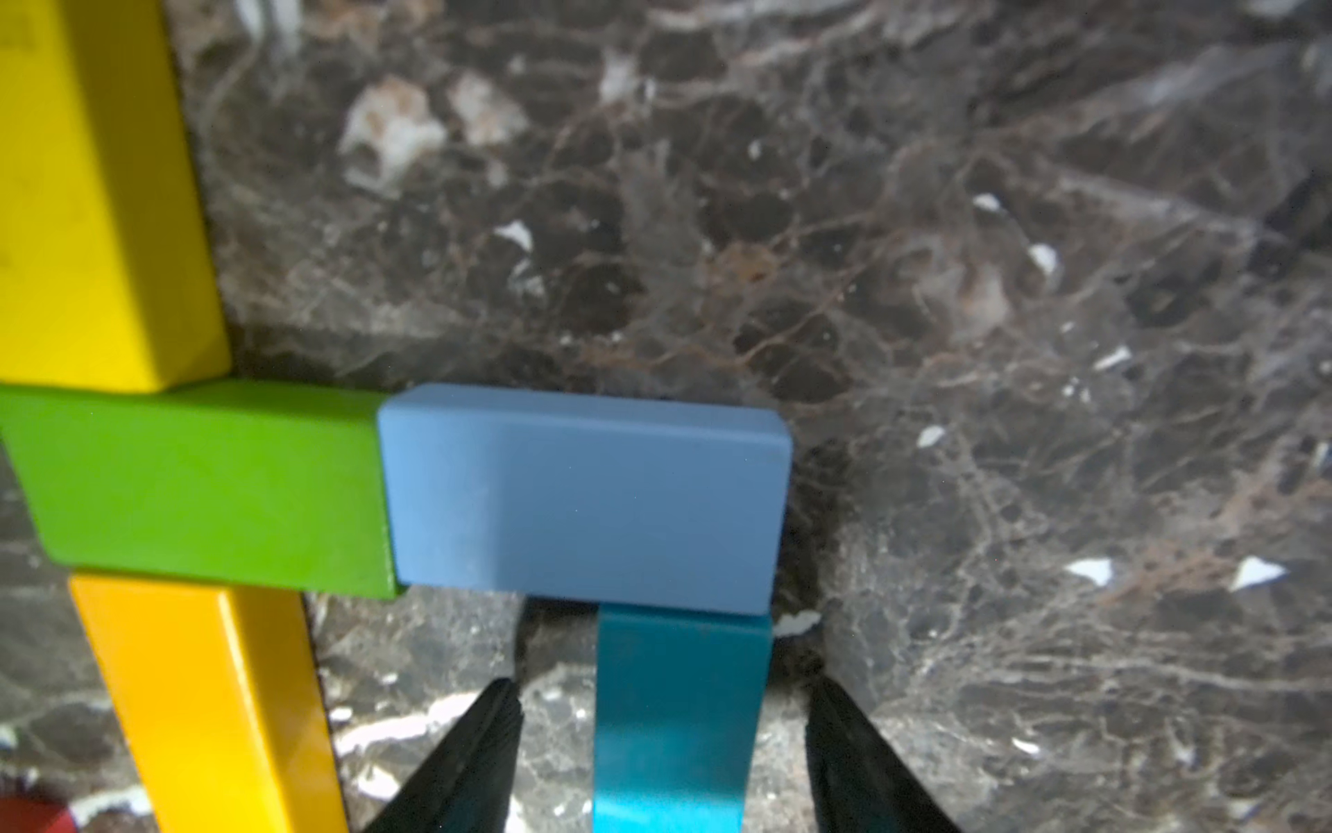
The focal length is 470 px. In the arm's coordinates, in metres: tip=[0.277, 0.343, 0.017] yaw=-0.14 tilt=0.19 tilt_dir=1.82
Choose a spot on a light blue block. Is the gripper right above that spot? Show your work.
Light blue block: pixel (583, 496)
Spot straight below the gripper: (662, 691)
Gap right in the image: about -0.011 m
Gap up in the image: about 0.046 m
Image right, in the arm's axes = (cos(yaw), sin(yaw)) = (cos(-0.14), sin(-0.14)) = (0.990, -0.140)
Image up, in the arm's axes = (-sin(yaw), cos(yaw)) = (0.140, 0.990)
Move = gap right * image right + gap up * image up = -0.011 * (0.990, -0.140) + 0.046 * (0.140, 0.990) = (-0.004, 0.047) m
Goal = tip + move = (0.277, 0.343) + (-0.004, 0.047) = (0.273, 0.390) m
Length of the move = sqrt((-0.004)^2 + 0.047^2) = 0.047 m
Lined up (within 0.02 m)? 0.047 >= 0.02, so no
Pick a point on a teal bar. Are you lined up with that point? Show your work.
Teal bar: pixel (678, 722)
Spot straight below the gripper: (662, 691)
Gap right in the image: about 0.004 m
Gap up in the image: about 0.004 m
Image right, in the arm's axes = (cos(yaw), sin(yaw)) = (cos(-0.14), sin(-0.14)) = (0.990, -0.140)
Image up, in the arm's axes = (-sin(yaw), cos(yaw)) = (0.140, 0.990)
Move = gap right * image right + gap up * image up = 0.004 * (0.990, -0.140) + 0.004 * (0.140, 0.990) = (0.005, 0.003) m
Goal = tip + move = (0.277, 0.343) + (0.005, 0.003) = (0.282, 0.346) m
Length of the move = sqrt(0.005^2 + 0.003^2) = 0.006 m
Lined up (within 0.02 m)? 0.006 < 0.02, so yes
